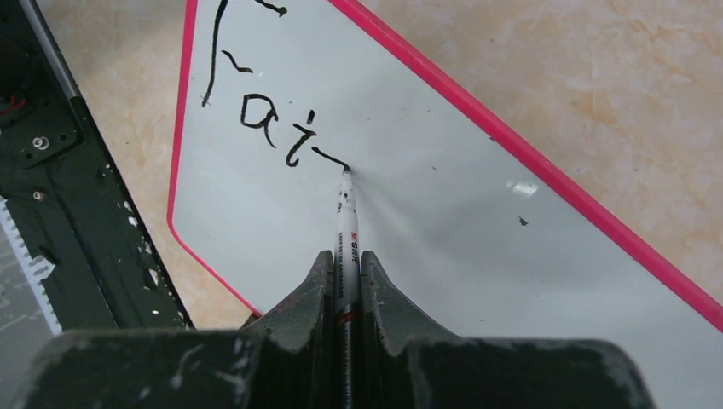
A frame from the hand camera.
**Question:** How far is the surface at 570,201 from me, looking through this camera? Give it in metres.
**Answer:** 0.137 metres.

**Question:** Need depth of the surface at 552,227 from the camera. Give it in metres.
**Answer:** 0.146 metres.

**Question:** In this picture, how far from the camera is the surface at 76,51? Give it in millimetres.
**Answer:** 383 millimetres.

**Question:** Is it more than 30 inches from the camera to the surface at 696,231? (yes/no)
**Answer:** No.

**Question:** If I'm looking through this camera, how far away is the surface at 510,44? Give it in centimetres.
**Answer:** 36.3 centimetres.

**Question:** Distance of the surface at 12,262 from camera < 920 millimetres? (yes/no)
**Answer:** Yes.

